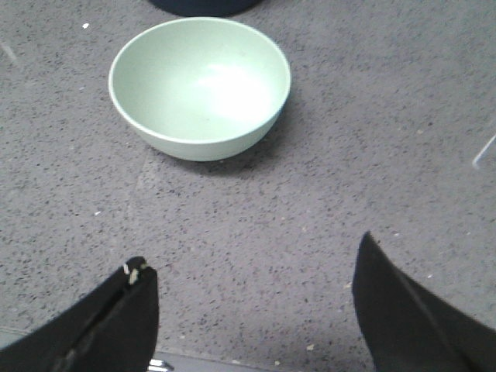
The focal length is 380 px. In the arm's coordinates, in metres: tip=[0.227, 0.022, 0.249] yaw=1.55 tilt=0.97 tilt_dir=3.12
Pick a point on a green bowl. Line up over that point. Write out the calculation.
Green bowl: at (201, 84)
Spot straight below the gripper: (256, 362)
Gap right in the picture ≈ -0.044 m
Gap up in the picture ≈ 0.230 m
Picture right, in the arm's axes = (cos(yaw), sin(yaw)) = (cos(1.55), sin(1.55)) = (0.021, 1.000)
Picture up, in the arm's axes = (-sin(yaw), cos(yaw)) = (-1.000, 0.021)
Move = gap right * picture right + gap up * picture up = -0.044 * (0.021, 1.000) + 0.230 * (-1.000, 0.021) = (-0.231, -0.039) m
Goal = tip + move = (0.227, 0.022) + (-0.231, -0.039) = (-0.004, -0.017) m
Length of the move = sqrt((-0.231)^2 + (-0.039)^2) = 0.234 m
Already lined up (within 0.02 m)? 0.234 >= 0.02, so no
